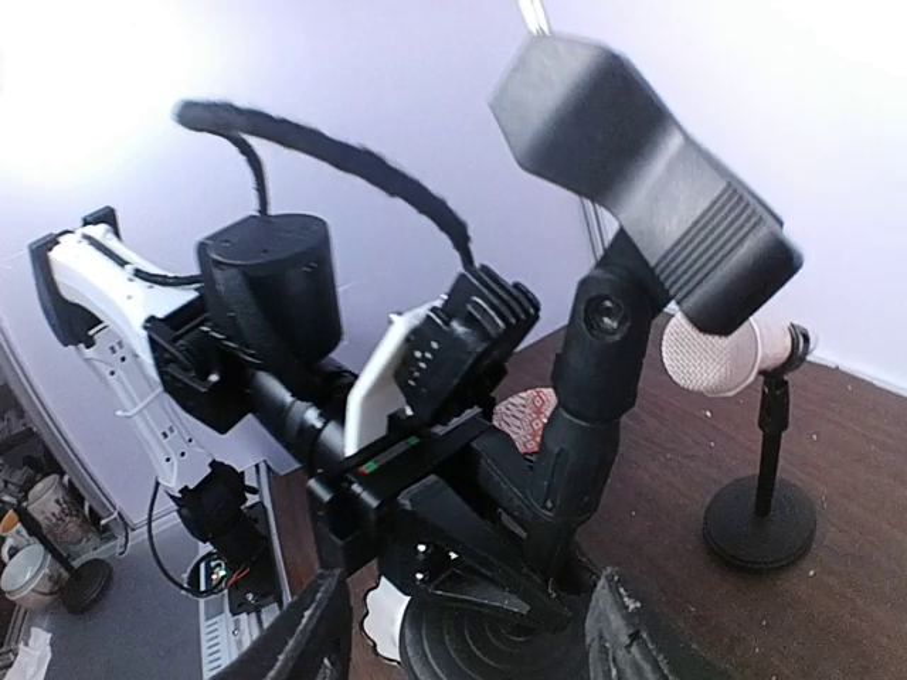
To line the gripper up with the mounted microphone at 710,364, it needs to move 11.2 centimeters to the right.
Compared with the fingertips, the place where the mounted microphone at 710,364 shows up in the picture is higher.
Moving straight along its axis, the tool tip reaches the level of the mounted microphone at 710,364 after 11.5 centimeters.
